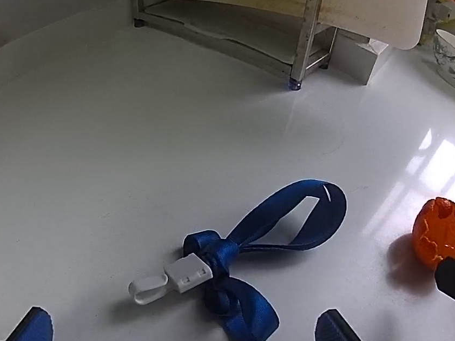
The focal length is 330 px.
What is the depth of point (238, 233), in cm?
16.2
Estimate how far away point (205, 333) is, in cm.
15.0
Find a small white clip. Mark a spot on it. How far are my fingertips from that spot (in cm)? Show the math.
Where the fingertips would meet: at (184, 305), depth: about 13.1 cm
Small white clip: at (189, 272), depth: about 15.4 cm
Forward = object depth - fingertip depth = 15.4 - 13.1 = 2.3 cm
Right of the fingertips: about 0.2 cm
Down from the fingertips: about -1.0 cm
Distance = sqrt(forward^2 + right^2 + down^2) = sqrt(2.3^2 + 0.2^2 + (-1.0)^2) = 2.5 cm
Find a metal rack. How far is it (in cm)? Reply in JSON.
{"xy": [288, 45], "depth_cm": 26.9}
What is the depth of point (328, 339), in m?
0.101
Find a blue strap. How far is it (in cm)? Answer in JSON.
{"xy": [249, 318], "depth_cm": 13.7}
